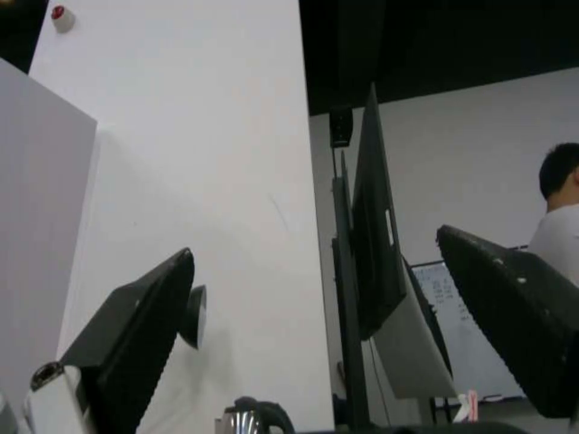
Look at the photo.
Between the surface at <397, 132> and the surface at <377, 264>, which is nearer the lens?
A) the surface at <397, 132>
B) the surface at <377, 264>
B)
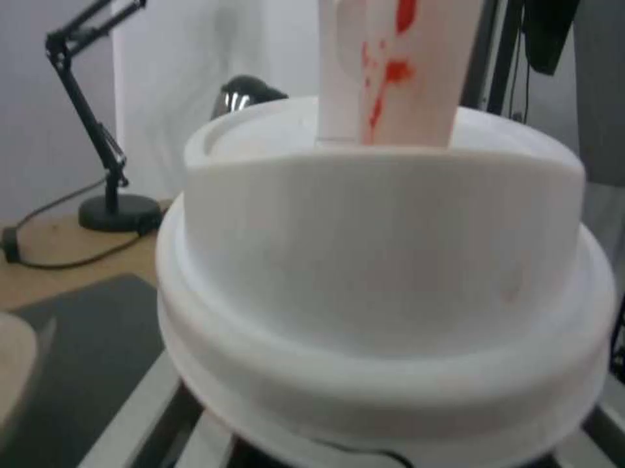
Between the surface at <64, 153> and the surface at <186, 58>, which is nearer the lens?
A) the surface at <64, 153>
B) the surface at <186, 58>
B)
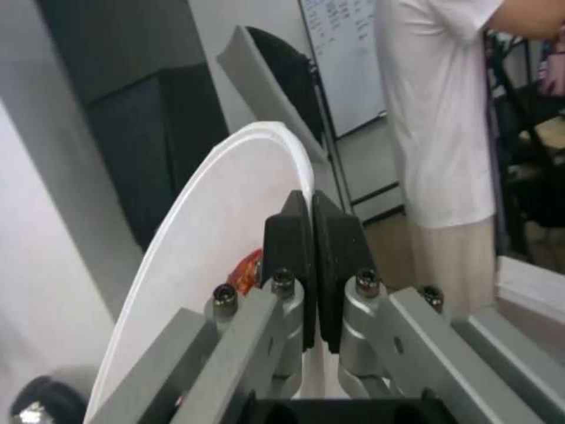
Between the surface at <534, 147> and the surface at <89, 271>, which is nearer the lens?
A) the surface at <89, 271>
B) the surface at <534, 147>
A)
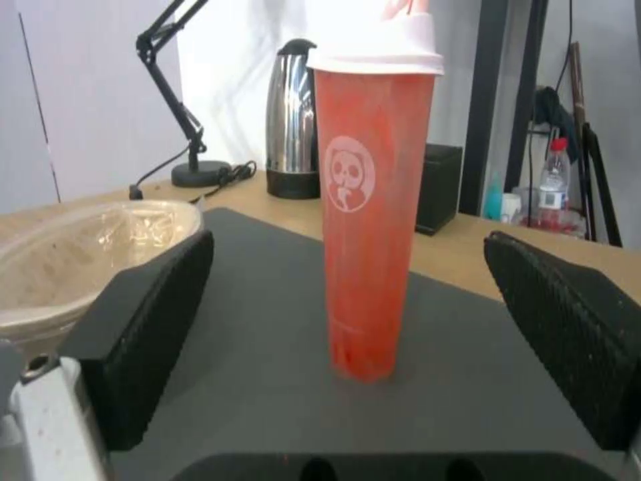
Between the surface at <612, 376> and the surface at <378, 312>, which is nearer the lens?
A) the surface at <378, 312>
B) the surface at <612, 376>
B)
